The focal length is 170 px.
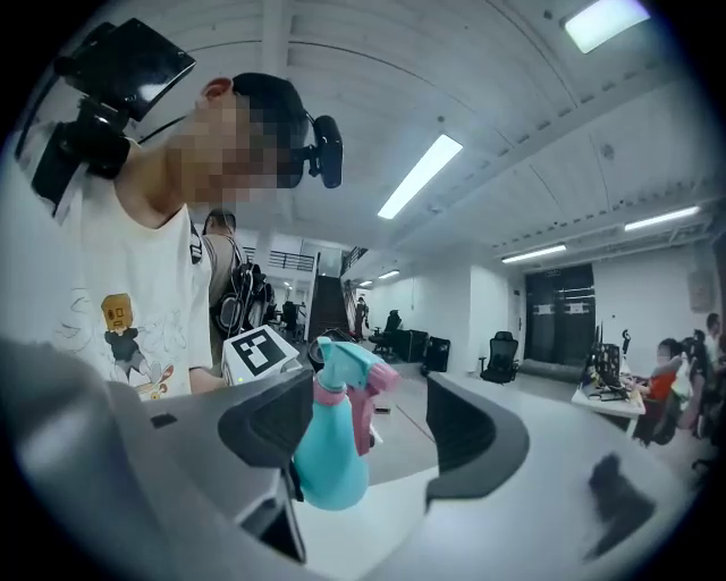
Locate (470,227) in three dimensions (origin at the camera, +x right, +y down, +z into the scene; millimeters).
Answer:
(1878, -1157, 2736)

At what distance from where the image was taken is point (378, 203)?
8.142ft

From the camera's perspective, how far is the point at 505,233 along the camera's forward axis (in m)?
2.629

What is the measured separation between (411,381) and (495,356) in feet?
5.714

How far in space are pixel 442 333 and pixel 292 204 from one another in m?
3.942

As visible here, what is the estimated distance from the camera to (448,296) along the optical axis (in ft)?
11.733

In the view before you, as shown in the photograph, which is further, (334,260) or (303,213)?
(334,260)

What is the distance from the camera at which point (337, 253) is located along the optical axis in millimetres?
5406

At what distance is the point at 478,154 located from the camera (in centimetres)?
132.6

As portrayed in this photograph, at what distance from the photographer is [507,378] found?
2143 mm

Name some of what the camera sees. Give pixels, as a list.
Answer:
- bottle (328, 447)

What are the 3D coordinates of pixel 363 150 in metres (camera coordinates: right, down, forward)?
(-0.032, -1.517, 1.543)

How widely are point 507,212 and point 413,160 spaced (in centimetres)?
177.8

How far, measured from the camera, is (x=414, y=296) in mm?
4639

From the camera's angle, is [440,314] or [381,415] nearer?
[381,415]

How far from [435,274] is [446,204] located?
2.217 m

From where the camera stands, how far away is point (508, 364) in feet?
7.850

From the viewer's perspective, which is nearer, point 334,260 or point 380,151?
point 380,151
